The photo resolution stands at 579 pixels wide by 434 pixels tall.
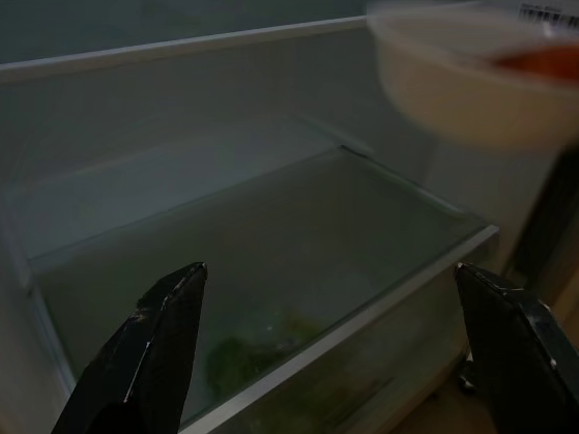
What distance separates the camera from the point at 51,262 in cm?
40.3

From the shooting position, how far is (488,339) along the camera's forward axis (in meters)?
0.088

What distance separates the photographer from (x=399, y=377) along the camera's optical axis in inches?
20.19

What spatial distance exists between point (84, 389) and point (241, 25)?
255 mm

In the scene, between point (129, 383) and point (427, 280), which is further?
point (427, 280)

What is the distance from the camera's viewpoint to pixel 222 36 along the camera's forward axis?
244 millimetres

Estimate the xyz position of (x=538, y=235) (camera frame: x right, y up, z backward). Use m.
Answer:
(0.278, -0.021, -0.453)

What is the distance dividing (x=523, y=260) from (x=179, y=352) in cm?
49.2

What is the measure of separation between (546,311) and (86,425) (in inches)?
3.28

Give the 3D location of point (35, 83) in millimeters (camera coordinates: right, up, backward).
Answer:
(-118, 62, -196)

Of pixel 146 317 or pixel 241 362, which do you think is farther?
pixel 241 362

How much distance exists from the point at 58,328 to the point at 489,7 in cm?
48.3

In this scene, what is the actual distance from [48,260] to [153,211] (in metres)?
0.117

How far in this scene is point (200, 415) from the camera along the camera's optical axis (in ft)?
0.946

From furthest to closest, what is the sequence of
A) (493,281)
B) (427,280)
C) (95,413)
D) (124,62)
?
(427,280)
(124,62)
(493,281)
(95,413)

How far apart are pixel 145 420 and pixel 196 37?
0.225m

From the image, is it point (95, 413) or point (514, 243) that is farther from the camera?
point (514, 243)

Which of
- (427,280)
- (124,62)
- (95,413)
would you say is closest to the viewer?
(95,413)

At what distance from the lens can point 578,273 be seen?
1.378 ft

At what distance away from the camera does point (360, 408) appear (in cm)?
48.2

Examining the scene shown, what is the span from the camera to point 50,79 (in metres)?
0.199

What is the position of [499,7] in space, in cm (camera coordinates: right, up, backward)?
(19.6, 19.5, -38.4)

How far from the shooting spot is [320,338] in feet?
1.129
